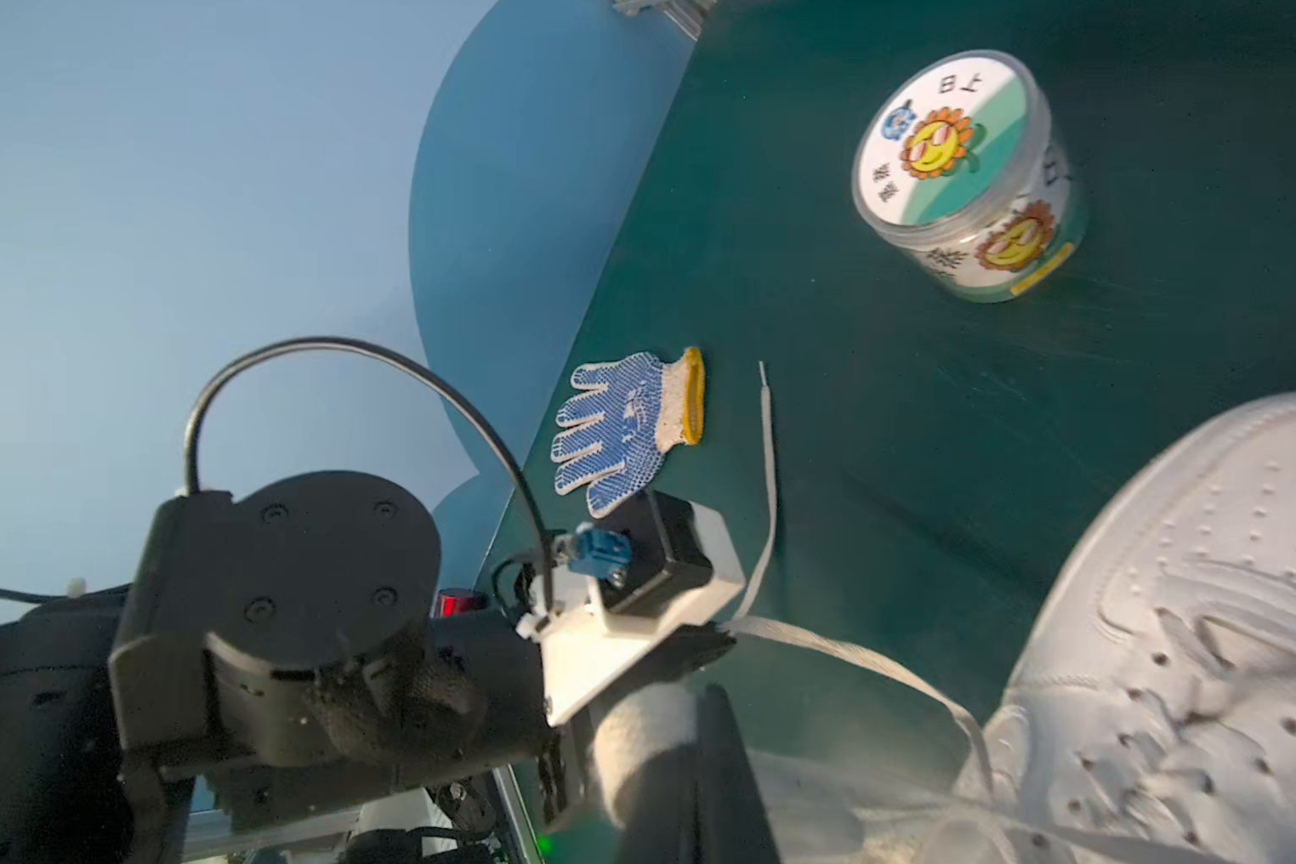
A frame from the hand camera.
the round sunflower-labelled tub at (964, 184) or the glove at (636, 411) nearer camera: The round sunflower-labelled tub
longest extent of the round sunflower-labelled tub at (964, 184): 0.112 m
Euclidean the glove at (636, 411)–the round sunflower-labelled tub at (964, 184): 0.323 m
